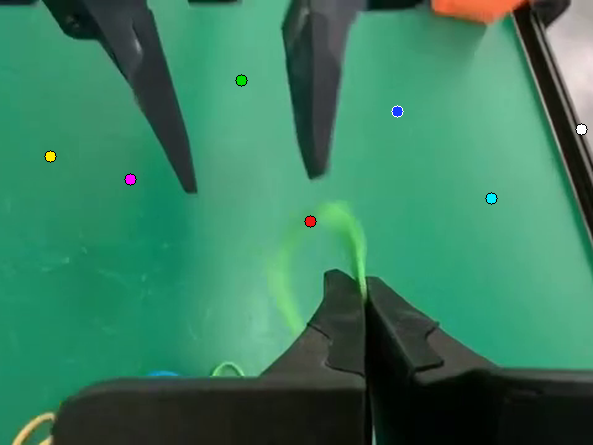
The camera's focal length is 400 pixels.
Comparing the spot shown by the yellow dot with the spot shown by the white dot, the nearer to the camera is the spot shown by the yellow dot.
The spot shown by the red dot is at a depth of 305 mm.
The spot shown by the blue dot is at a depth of 377 mm.
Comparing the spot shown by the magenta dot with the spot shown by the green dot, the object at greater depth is the spot shown by the green dot.
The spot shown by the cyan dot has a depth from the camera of 374 mm.
